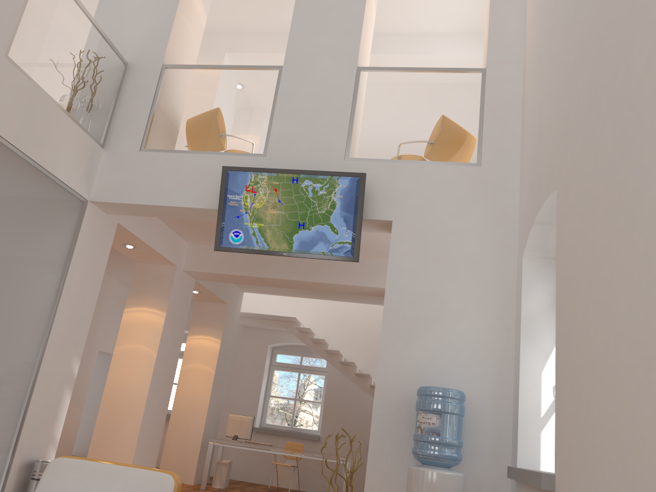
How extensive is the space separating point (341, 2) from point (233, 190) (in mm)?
2515

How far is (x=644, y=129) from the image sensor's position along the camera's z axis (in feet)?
6.47

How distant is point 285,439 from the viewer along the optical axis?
10986 mm

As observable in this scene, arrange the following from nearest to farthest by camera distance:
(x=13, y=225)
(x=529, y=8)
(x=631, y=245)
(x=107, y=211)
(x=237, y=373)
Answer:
(x=631, y=245) → (x=13, y=225) → (x=529, y=8) → (x=107, y=211) → (x=237, y=373)

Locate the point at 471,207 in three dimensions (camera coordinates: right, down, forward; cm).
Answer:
(132, -35, 520)

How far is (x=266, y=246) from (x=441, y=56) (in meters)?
4.84

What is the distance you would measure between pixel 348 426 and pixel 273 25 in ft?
24.0

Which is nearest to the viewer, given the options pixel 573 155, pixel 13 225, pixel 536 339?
pixel 573 155

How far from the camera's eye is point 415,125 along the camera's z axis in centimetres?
560

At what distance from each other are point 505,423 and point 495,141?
2.56 metres

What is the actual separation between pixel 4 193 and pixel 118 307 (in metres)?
7.01

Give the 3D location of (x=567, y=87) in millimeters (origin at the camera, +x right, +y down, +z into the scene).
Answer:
(1418, -939, 3366)

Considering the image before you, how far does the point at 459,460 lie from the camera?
4208mm

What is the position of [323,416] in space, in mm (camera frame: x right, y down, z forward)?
(-81, 3310, 11013)

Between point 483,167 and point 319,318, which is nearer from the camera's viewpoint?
point 483,167

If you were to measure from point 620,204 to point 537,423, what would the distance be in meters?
2.56

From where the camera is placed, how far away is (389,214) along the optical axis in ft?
17.4

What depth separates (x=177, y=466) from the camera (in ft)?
30.4

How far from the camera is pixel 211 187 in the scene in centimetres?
571

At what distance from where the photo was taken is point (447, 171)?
536 centimetres

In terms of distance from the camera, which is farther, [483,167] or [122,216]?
[122,216]

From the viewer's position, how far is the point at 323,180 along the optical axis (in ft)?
17.3

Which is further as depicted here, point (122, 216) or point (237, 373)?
point (237, 373)
